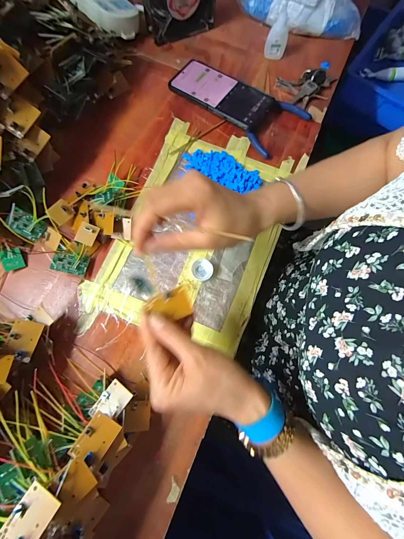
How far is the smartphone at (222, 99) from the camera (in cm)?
43.4
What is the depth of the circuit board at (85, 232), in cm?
35.9
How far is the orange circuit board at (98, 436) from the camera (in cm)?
26.0
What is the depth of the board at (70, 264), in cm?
35.3
